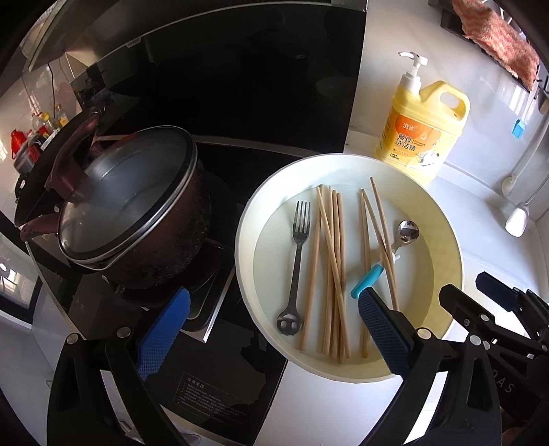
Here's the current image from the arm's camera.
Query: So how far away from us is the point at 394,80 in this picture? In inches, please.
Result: 10 in
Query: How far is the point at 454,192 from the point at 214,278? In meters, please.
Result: 0.52 m
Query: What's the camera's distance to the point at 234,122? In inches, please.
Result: 15 in
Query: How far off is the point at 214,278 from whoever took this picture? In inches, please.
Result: 11 in
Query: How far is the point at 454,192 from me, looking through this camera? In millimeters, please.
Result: 348 mm
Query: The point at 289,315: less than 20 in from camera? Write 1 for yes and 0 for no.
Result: 1
